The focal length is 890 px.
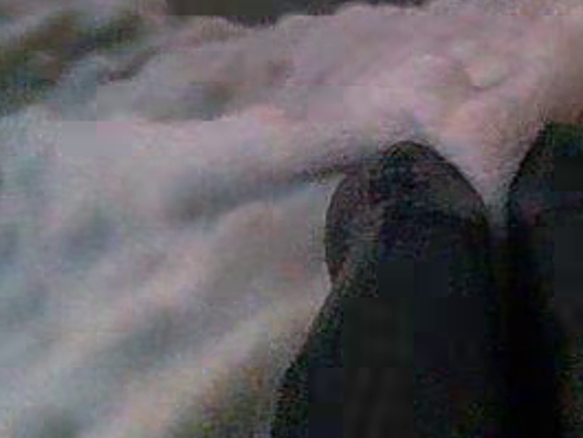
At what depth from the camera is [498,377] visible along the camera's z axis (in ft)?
0.203

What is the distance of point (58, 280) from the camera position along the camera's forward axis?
125mm

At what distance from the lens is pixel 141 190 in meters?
0.125

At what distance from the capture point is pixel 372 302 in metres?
0.067

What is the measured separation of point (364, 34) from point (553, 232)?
0.103 meters

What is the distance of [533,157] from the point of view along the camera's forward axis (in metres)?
0.089

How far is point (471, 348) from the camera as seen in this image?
0.206 feet

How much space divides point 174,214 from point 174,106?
50mm

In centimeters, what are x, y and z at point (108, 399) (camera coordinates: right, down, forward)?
(-1.9, 1.9, 10.3)

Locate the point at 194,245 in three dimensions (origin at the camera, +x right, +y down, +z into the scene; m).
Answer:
(-0.012, 0.003, 0.115)

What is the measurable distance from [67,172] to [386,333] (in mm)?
82

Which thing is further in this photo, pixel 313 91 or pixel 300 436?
pixel 313 91

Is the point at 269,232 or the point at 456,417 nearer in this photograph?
the point at 456,417

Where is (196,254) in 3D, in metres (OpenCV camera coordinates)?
(-0.011, 0.004, 0.113)

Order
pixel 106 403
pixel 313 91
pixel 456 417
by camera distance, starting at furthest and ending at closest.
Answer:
pixel 313 91, pixel 106 403, pixel 456 417

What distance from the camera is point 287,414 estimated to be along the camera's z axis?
0.063m

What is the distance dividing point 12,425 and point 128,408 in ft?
0.055

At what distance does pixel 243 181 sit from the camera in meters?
0.117

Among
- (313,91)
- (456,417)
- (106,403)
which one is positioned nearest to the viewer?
(456,417)

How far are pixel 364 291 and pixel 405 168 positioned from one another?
0.87 inches

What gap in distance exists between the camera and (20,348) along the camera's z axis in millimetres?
120

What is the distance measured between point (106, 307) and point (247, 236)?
19 mm
